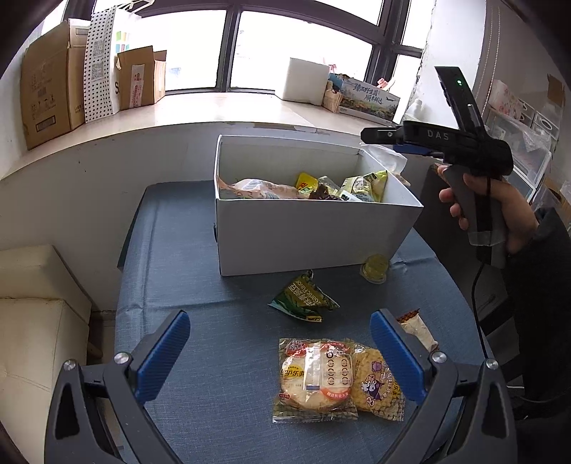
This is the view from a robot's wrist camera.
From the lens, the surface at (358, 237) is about 284 millimetres away.
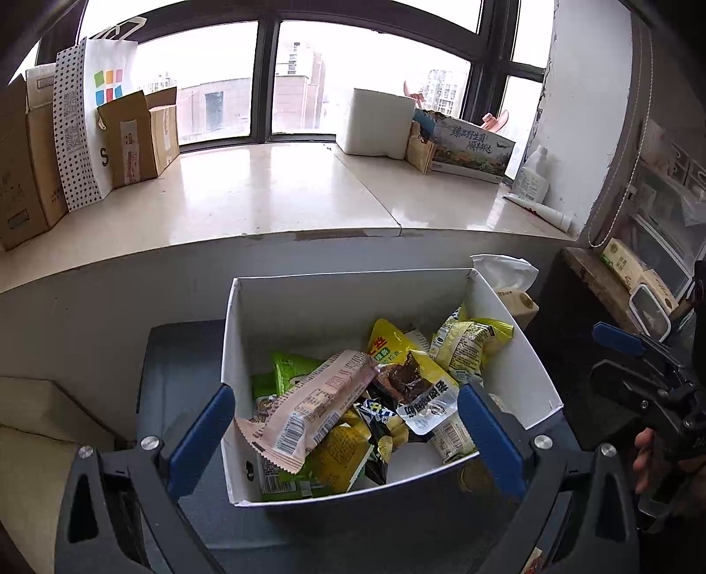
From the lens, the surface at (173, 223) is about 303 millimetres away.
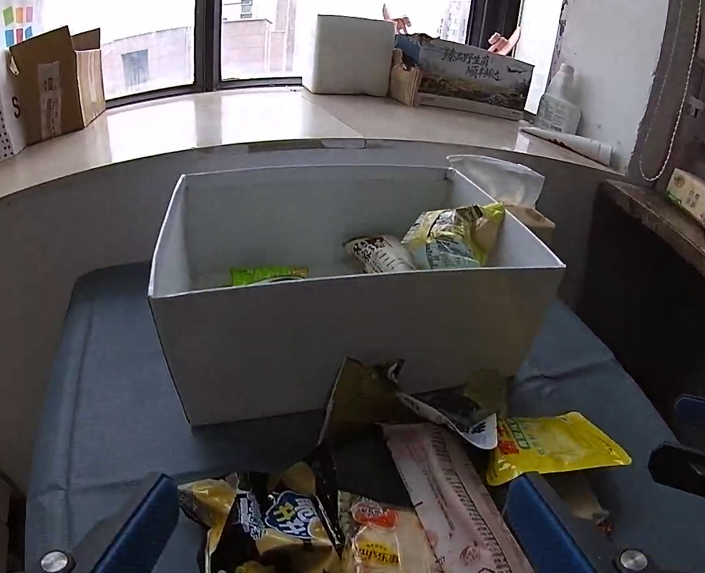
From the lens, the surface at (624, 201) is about 578 millimetres away.
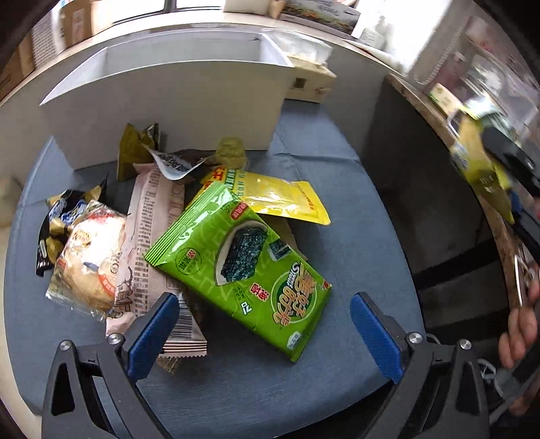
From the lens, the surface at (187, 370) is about 139 millimetres away.
